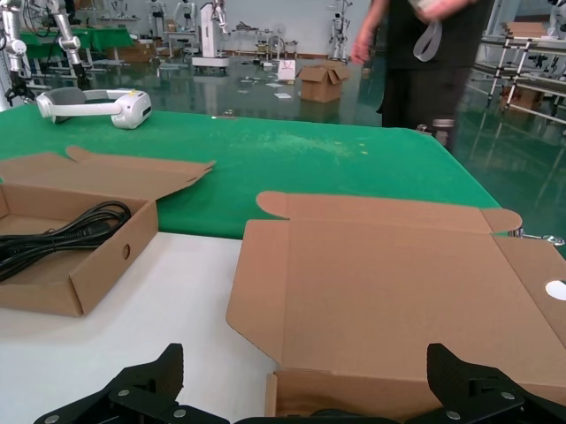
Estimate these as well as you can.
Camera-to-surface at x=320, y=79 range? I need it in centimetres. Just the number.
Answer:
337
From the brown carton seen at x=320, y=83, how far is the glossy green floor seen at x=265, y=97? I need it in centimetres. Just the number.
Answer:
72
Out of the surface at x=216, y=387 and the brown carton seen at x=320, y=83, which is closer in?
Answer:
surface at x=216, y=387
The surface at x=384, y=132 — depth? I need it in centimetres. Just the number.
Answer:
89
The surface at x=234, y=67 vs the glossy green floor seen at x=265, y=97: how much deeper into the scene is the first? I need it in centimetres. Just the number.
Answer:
129
